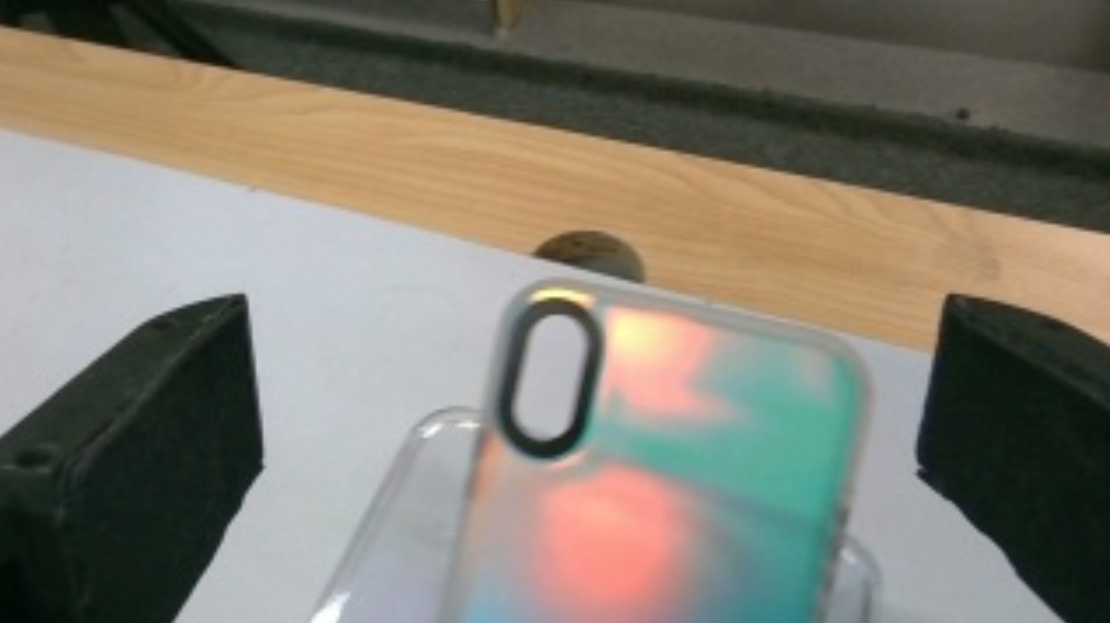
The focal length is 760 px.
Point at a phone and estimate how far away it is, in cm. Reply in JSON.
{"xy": [667, 446], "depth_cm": 14.6}
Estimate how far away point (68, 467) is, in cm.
5.9
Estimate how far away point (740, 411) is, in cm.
14.3
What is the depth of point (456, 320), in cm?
28.0
